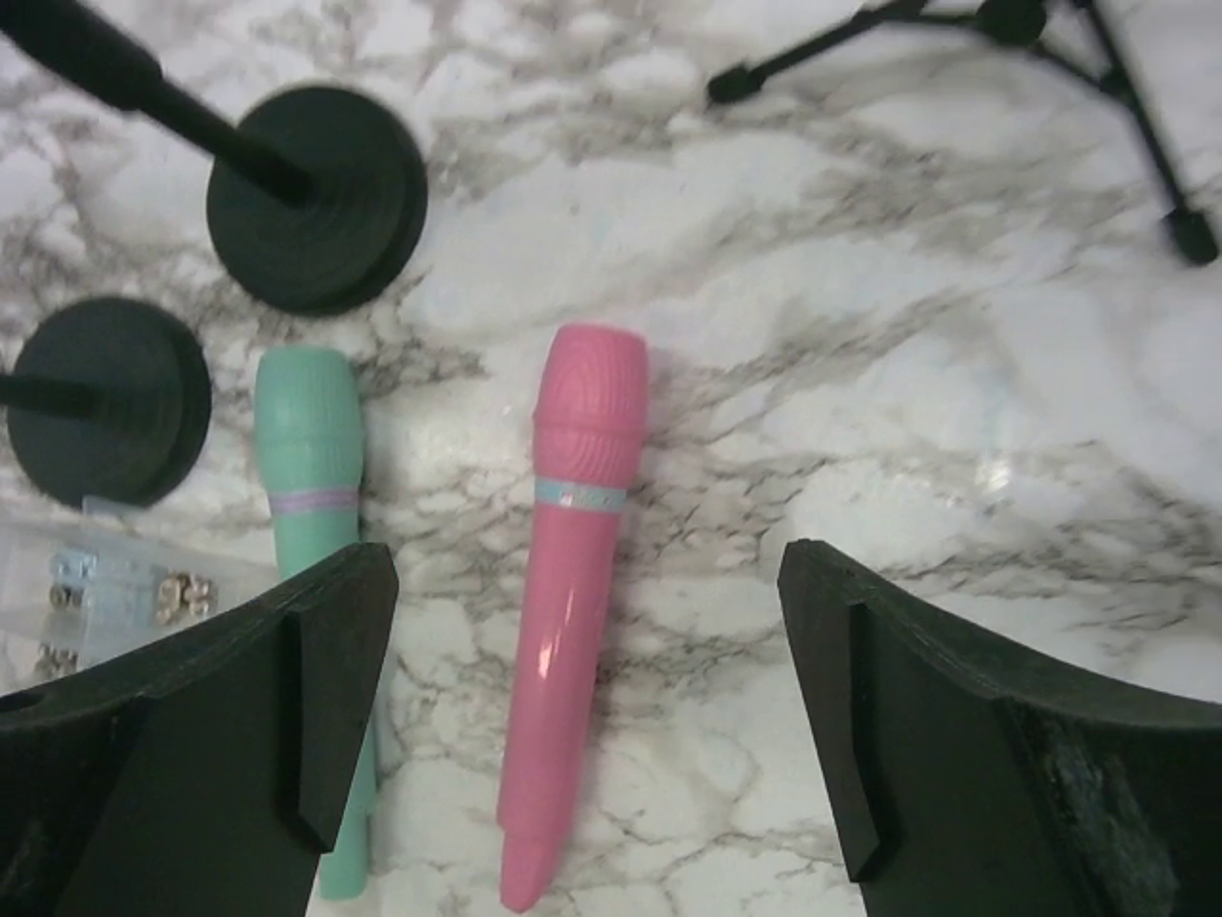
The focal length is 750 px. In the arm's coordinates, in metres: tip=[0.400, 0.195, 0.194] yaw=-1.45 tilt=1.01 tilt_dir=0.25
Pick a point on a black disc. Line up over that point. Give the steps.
Black disc: at (325, 256)
Spot straight below the gripper: (686, 557)
Error right in the image: about -0.158 m
Error up in the image: about 0.137 m
Image right, in the arm's axes = (cos(yaw), sin(yaw)) = (cos(-1.45), sin(-1.45)) = (0.121, -0.993)
Image up, in the arm's axes = (-sin(yaw), cos(yaw)) = (0.993, 0.121)
Move = error right * image right + error up * image up = -0.158 * (0.121, -0.993) + 0.137 * (0.993, 0.121) = (0.117, 0.173) m
Target = tip + move = (0.400, 0.195) + (0.117, 0.173) = (0.517, 0.368) m
Distance to move = sqrt(0.117^2 + 0.173^2) = 0.209 m
Lined up before moving (within 0.02 m)? 0.209 >= 0.02, so no
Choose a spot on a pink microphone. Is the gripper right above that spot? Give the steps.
Pink microphone: at (596, 373)
Spot straight below the gripper: (686, 557)
Error right in the image: about -0.026 m
Error up in the image: about 0.069 m
Image right, in the arm's axes = (cos(yaw), sin(yaw)) = (cos(-1.45), sin(-1.45)) = (0.121, -0.993)
Image up, in the arm's axes = (-sin(yaw), cos(yaw)) = (0.993, 0.121)
Move = error right * image right + error up * image up = -0.026 * (0.121, -0.993) + 0.069 * (0.993, 0.121) = (0.065, 0.034) m
Target = tip + move = (0.400, 0.195) + (0.065, 0.034) = (0.465, 0.229) m
Distance to move = sqrt(0.065^2 + 0.034^2) = 0.073 m
Lined up (within 0.02 m)? 0.073 >= 0.02, so no
